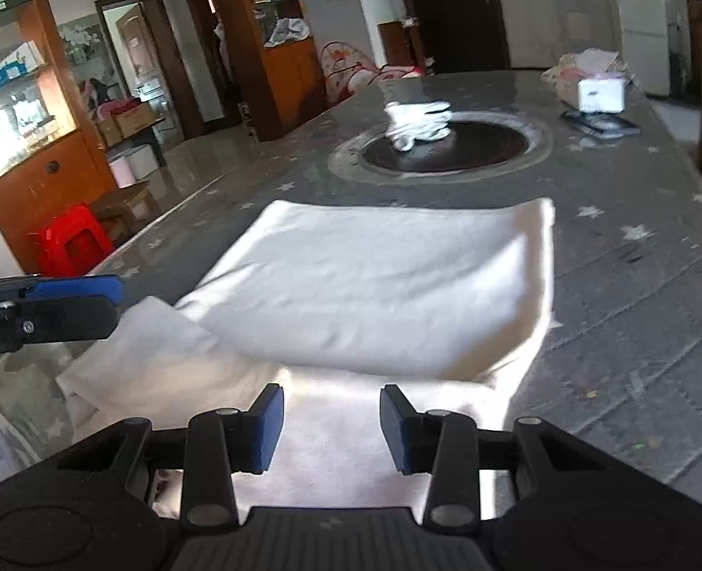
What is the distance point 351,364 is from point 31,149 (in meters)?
2.260

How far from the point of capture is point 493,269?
0.275 m

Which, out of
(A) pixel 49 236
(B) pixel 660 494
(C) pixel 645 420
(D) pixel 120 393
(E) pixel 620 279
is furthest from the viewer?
(A) pixel 49 236

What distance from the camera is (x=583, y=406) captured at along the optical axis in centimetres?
18.3

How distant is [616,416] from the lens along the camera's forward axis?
172mm

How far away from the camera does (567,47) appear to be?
318.6 cm

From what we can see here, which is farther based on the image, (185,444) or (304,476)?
(304,476)

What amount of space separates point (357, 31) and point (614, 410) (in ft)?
12.815

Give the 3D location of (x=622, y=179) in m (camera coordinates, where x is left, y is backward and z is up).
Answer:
(-0.289, -0.360, 0.113)

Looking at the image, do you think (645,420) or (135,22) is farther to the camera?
(135,22)

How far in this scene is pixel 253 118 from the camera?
338.3 cm

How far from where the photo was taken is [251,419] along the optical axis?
0.095 meters

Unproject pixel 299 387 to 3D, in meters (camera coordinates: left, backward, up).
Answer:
(0.027, -0.209, -0.053)

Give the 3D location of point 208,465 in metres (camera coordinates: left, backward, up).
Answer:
(0.026, -0.067, -0.033)

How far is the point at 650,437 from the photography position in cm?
15.6

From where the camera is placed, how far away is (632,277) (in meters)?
0.246

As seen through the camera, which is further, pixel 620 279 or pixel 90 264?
pixel 90 264

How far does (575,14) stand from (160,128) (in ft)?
15.419

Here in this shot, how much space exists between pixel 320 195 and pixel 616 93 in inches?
20.14

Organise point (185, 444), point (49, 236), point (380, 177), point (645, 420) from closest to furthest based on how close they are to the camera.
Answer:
1. point (185, 444)
2. point (645, 420)
3. point (380, 177)
4. point (49, 236)

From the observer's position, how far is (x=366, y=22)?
3.199 meters

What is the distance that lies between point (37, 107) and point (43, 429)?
223.2 centimetres

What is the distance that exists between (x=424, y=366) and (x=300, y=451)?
0.085m
